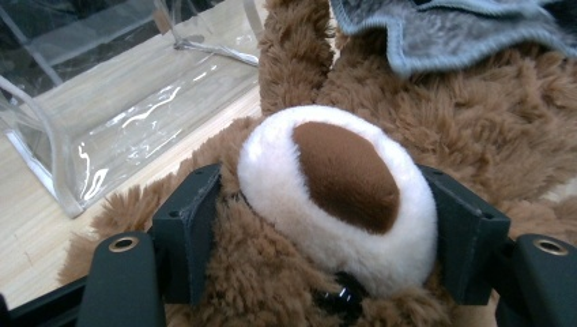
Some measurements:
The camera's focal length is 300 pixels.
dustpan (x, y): Can't see any dustpan.
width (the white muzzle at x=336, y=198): 4.5cm.
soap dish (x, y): No soap dish visible.
